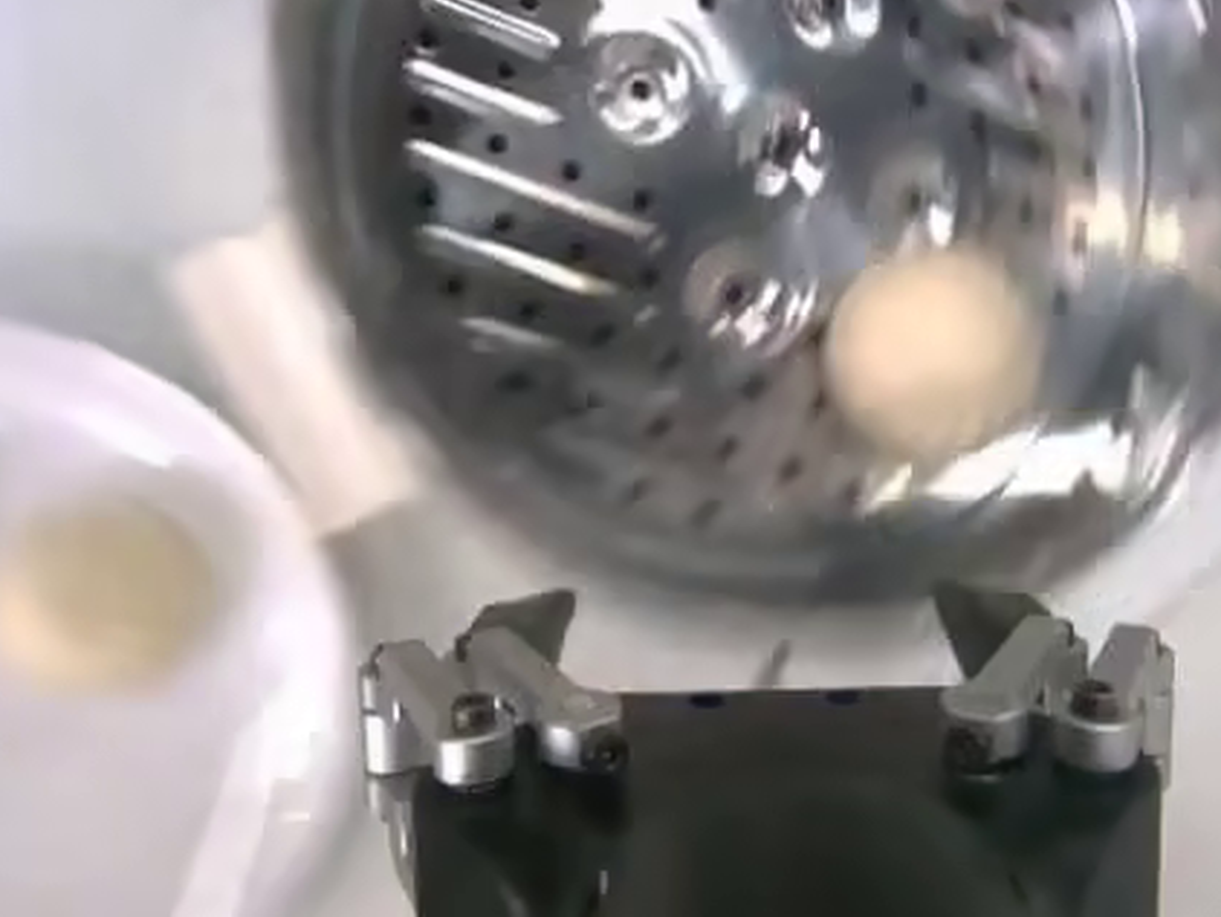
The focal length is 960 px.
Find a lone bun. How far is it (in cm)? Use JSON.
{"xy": [938, 339], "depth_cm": 31.0}
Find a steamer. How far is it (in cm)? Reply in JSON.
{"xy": [800, 201], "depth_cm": 33.3}
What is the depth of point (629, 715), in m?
0.162
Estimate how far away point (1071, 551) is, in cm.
28.1
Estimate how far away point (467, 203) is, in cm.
30.4
